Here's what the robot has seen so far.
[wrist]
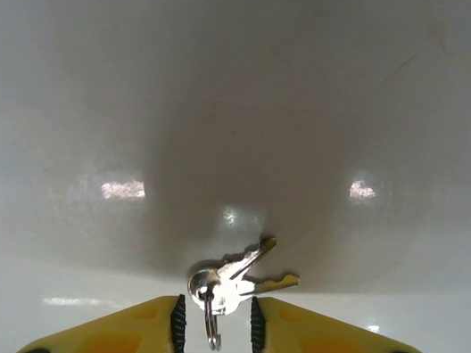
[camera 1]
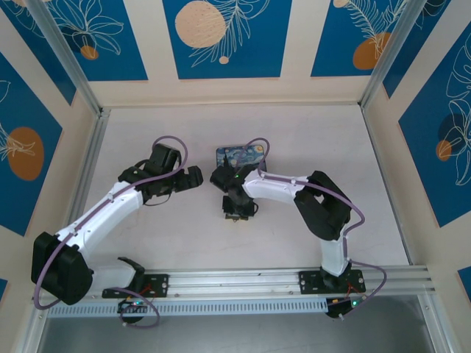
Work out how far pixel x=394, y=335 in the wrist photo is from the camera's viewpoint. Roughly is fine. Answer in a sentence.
Along the camera's viewing axis, pixel x=394, y=335 in the wrist photo is 4 inches out.

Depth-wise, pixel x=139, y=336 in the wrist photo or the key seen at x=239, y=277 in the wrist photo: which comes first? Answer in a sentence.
Of the two, pixel x=139, y=336 in the wrist photo and the key seen at x=239, y=277 in the wrist photo, the one nearest the camera is pixel x=139, y=336 in the wrist photo.

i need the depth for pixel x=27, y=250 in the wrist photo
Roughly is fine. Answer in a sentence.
The z-distance from the camera to pixel x=27, y=250 in the wrist photo is 4 inches.

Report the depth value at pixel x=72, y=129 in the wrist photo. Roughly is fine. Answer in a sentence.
The camera sees pixel x=72, y=129 in the wrist photo at a depth of 3 inches.

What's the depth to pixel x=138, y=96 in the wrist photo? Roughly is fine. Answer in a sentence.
The estimated depth of pixel x=138, y=96 in the wrist photo from the camera is 3 inches.

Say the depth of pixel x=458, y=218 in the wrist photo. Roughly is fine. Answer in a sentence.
The depth of pixel x=458, y=218 in the wrist photo is 3 inches.

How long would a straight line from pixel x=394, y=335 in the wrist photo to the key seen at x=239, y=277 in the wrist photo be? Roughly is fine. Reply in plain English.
Straight-line distance, pixel x=394, y=335 in the wrist photo to the key seen at x=239, y=277 in the wrist photo: 2 inches.

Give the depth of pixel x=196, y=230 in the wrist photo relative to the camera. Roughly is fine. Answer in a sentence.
The estimated depth of pixel x=196, y=230 in the wrist photo from the camera is 4 inches.

